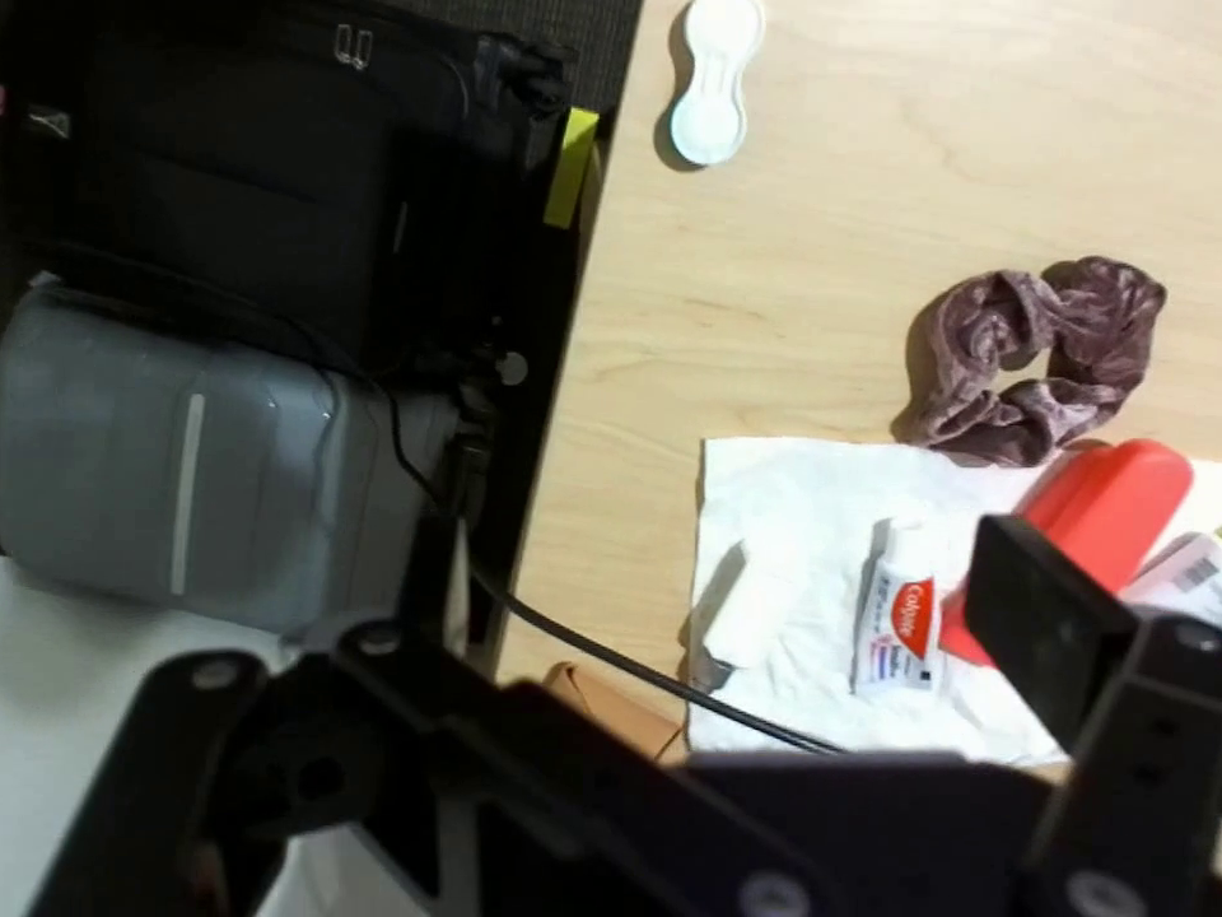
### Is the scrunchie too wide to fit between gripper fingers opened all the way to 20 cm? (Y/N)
N

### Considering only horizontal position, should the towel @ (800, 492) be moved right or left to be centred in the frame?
left

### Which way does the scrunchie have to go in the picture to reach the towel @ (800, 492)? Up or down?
down

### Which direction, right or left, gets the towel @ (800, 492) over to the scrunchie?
right

